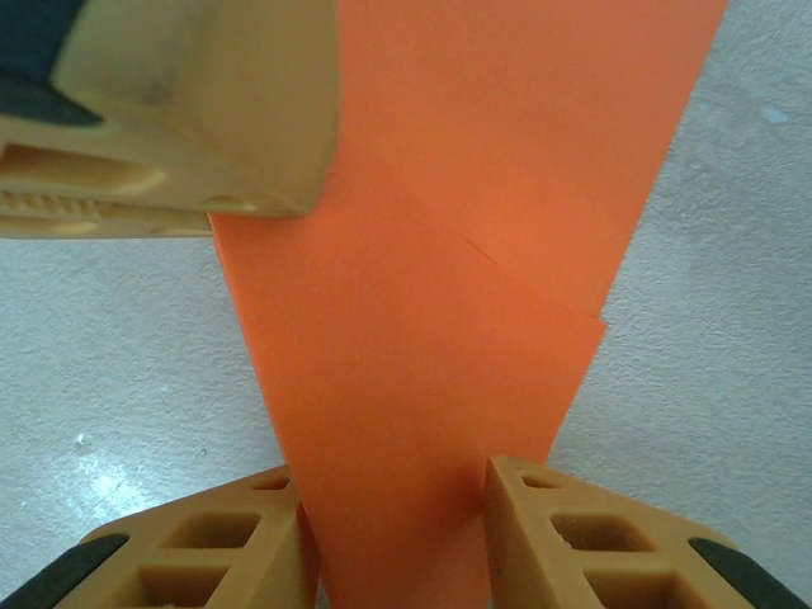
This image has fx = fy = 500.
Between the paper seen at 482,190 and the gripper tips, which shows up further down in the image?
the gripper tips
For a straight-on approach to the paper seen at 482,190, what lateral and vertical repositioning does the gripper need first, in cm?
right 1.5, up 4.7
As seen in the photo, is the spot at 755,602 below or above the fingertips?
below
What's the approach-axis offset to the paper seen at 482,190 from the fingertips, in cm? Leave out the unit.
3.4
